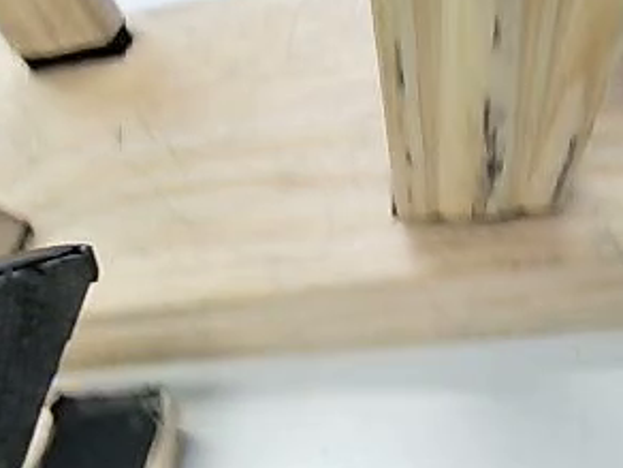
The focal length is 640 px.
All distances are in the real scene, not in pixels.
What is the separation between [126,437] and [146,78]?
0.387 feet

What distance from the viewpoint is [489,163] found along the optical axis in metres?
0.126

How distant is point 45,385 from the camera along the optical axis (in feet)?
0.305

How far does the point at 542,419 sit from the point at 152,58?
168mm

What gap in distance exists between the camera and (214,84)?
206mm

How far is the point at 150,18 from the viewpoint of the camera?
243 millimetres

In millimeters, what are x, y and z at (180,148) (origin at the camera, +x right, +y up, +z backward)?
(-36, 24, -192)

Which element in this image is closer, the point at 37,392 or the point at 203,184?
the point at 37,392

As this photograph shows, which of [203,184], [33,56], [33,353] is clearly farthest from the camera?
[33,56]

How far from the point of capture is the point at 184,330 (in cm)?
16.3

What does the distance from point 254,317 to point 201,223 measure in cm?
3.0

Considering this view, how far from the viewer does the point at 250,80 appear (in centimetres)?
20.2

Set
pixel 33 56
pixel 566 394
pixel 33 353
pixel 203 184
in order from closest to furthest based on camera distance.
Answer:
pixel 33 353, pixel 566 394, pixel 203 184, pixel 33 56

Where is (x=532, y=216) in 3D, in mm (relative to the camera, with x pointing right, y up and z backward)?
(48, 4, -136)

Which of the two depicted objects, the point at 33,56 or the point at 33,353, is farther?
the point at 33,56

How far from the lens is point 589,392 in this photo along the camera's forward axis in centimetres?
13.4

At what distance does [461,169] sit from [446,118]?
0.015m

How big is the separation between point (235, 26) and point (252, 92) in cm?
3.8

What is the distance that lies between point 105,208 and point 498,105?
0.114 m

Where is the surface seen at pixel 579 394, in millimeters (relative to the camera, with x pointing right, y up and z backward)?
(59, -35, -135)

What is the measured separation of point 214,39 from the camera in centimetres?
22.3

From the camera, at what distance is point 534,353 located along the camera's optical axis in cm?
14.4
